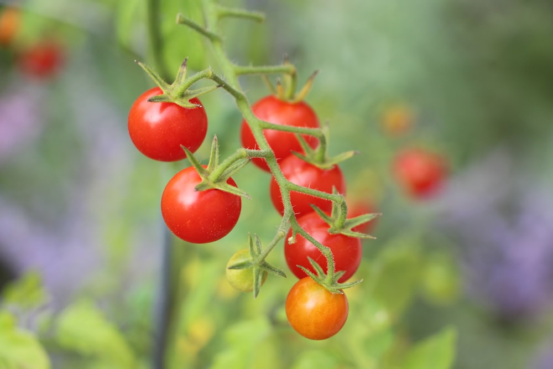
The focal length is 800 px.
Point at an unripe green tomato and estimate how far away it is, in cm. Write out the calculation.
Position in the image: (241, 274)
Edges: (236, 252), (247, 291)
Size in the image = √((247 - 236)² + (291 - 252)²) = 41 px
True size ≈ 1.2 cm
Distance = focal length · true size / size in the image = 800 · 1.2 / 41 = 23.4 cm
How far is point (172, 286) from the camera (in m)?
0.352
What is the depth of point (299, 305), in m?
0.241
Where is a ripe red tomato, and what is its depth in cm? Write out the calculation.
Position in the image: (282, 118)
Edges: (243, 146), (312, 110)
Size in the image = √((312 - 243)² + (146 - 110)²) = 78 px
True size ≈ 2.7 cm
Distance = focal length · true size / size in the image = 800 · 2.7 / 78 = 27.7 cm
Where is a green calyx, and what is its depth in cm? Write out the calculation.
Position in the image: (178, 86)
Edges: (136, 62), (218, 87)
Size in the image = √((218 - 136)² + (87 - 62)²) = 86 px
True size ≈ 2.6 cm
Distance = focal length · true size / size in the image = 800 · 2.6 / 86 = 24.2 cm
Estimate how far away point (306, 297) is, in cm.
24.1
